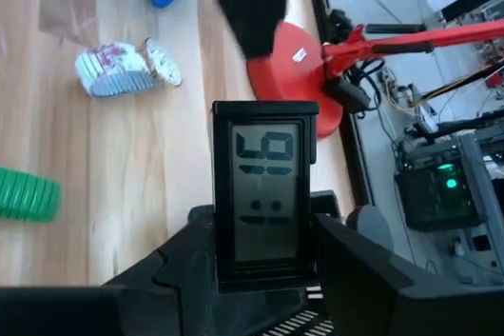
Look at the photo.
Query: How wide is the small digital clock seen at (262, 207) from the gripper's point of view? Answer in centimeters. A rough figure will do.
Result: Around 3 centimeters across.
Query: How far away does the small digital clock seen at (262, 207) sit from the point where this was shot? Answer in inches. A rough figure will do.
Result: Somewhere near 4 inches.
